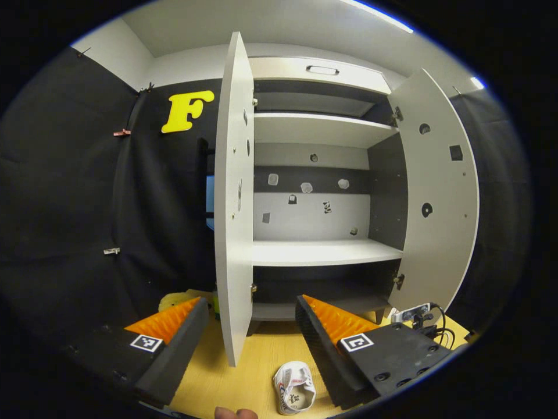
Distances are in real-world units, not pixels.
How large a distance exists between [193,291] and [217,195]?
2.658ft

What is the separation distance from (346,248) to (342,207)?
8.47 inches

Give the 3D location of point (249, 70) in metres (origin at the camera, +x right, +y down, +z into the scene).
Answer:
(-0.057, -0.415, 0.352)

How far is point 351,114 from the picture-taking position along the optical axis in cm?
67.9

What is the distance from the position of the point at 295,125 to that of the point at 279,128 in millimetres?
54

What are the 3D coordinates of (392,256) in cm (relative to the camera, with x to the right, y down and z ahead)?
(34.5, 15.4, 46.9)

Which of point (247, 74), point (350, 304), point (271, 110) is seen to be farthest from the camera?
point (271, 110)

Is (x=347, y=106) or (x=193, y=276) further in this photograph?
(x=193, y=276)

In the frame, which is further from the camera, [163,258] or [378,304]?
[163,258]

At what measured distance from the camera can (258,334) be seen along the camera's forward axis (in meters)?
0.48

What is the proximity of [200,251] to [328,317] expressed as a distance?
796 millimetres

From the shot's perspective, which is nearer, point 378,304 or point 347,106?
point 378,304

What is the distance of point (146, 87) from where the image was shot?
2.297 ft

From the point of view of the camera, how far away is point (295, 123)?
0.51 m

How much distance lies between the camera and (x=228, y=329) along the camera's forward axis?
0.695 feet

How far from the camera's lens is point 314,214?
0.74 metres

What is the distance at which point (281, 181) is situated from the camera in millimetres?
718

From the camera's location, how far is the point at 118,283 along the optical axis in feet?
1.97

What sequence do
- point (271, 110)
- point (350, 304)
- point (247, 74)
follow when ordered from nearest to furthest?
point (247, 74) < point (350, 304) < point (271, 110)

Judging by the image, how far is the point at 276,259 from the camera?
1.618 ft

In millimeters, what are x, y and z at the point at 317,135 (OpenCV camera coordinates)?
(145, -297, 608)

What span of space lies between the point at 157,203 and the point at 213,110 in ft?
1.94

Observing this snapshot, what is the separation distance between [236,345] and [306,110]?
894 millimetres
